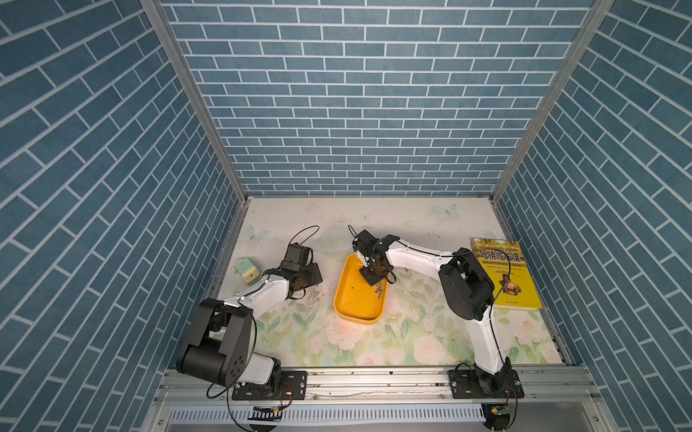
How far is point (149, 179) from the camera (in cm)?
71.0
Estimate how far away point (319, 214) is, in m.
1.17
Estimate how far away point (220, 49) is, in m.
0.80
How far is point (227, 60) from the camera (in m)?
0.82
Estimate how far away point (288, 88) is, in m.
0.89
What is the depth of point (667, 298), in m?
0.58
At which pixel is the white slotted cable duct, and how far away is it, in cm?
(177, 415), 70.9 cm
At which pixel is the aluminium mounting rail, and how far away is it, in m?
(541, 383), 0.770 m
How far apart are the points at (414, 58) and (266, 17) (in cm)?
44.3
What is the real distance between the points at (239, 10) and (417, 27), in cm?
49.7
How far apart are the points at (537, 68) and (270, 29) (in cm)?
83.2
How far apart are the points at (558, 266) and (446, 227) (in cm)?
40.5
